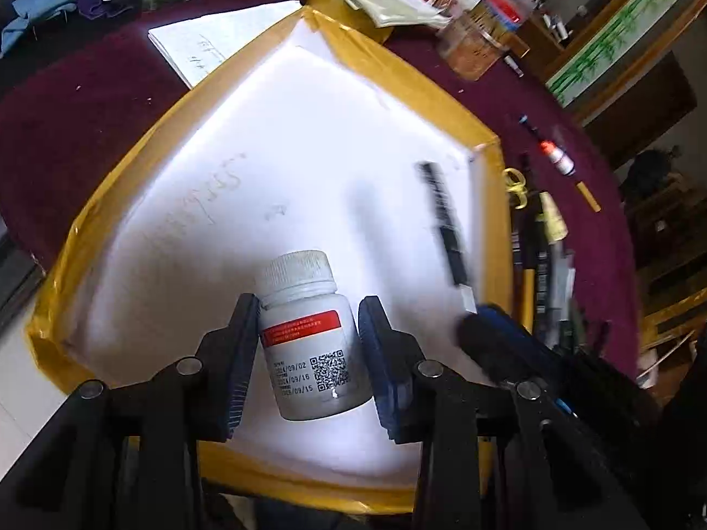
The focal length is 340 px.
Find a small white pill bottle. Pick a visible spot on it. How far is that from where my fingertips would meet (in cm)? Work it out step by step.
Where the fingertips would meet: pixel (307, 303), depth ≈ 13.1 cm
Small white pill bottle: pixel (308, 333), depth ≈ 9.6 cm
Ahead = object depth - fingertip depth = 9.6 - 13.1 = -3.5 cm
Right of the fingertips ≈ 0.0 cm
Down from the fingertips ≈ 0.0 cm
Distance = √(ahead² + right² + down²) = √((-3.5)² + 0.0² + 0.0²) = 3.5 cm
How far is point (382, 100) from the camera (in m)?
0.297
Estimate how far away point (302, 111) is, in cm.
24.4
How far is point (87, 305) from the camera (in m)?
0.129
